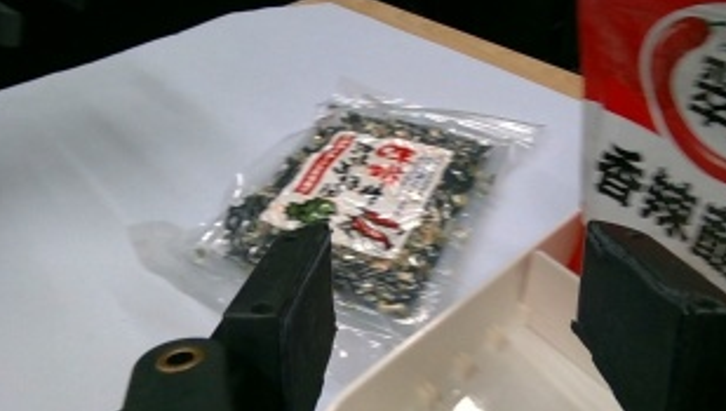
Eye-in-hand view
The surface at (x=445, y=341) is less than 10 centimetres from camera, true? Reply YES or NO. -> NO
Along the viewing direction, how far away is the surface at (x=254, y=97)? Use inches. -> 20.2 inches
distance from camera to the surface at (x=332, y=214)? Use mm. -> 348 millimetres
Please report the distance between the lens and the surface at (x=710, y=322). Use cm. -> 6.4 centimetres
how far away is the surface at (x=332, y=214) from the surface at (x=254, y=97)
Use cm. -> 21.6 centimetres
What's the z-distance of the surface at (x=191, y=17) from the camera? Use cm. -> 130.2 centimetres
